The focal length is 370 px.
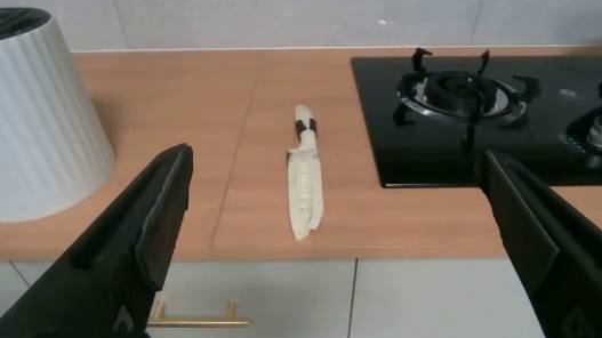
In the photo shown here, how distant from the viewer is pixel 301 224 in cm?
42.7

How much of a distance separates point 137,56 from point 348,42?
1.575ft

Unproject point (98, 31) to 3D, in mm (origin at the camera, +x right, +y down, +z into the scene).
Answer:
(-463, -316, 861)

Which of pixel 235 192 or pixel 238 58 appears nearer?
pixel 235 192

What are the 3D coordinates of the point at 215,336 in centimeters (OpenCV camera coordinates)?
(-13.2, 26.0, 58.4)

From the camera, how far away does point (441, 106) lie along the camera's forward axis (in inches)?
25.08

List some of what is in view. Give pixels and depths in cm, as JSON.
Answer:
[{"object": "slotted white holder", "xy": [14, 110], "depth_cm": 36.8}, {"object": "knife", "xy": [304, 175], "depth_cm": 48.8}, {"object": "worktop", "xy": [174, 97], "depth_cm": 67.9}]

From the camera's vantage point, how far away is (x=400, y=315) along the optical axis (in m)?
0.565

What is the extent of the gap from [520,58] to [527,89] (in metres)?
0.157

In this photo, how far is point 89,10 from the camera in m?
0.832

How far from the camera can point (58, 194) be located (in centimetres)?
43.6

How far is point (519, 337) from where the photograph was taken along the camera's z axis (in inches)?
25.66

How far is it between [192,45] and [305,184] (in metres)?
0.571

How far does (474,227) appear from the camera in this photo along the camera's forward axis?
1.431 feet

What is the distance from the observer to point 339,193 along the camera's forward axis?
1.568 ft

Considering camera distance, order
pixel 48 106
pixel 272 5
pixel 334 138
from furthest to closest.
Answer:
1. pixel 272 5
2. pixel 334 138
3. pixel 48 106

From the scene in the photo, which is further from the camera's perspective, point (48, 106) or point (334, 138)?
point (334, 138)

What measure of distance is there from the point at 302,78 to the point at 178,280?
0.448m
